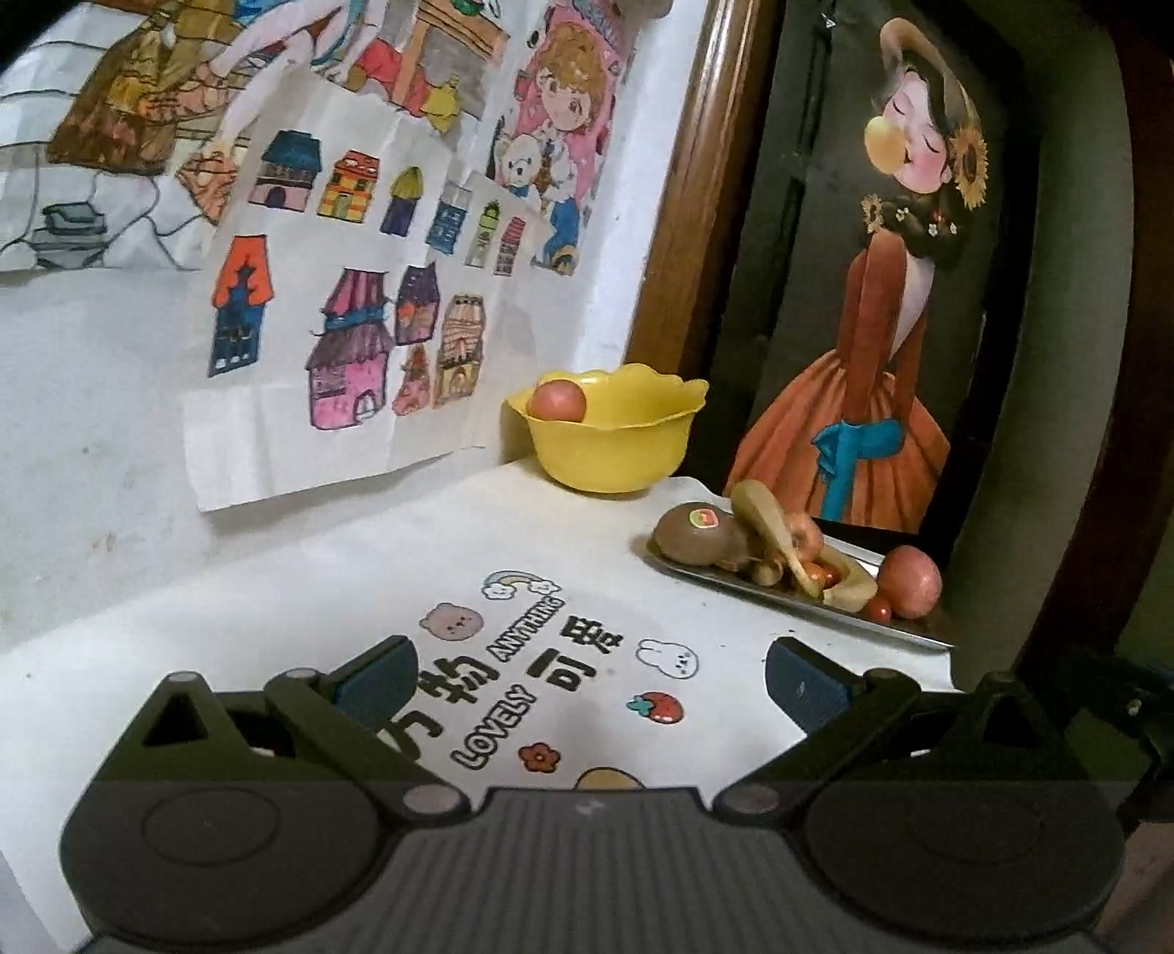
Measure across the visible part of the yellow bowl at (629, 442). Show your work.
Physical span ≈ 16.7 cm
Edge pixels: (532, 438), (692, 421)
Span in pixels = √((692 − 532)² + (438 − 421)²) = 161 px
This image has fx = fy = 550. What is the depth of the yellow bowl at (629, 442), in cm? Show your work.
Distance from the camera = focal length × physical span / span in pixels = 550 × 16.7 / 161 = 57.0 cm
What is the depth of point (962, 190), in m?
0.879
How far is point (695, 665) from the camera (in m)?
0.326
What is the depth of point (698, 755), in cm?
24.7
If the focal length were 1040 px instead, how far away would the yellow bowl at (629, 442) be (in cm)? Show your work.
Distance from the camera = focal length × physical span / span in pixels = 1040 × 16.7 / 161 = 107.9 cm
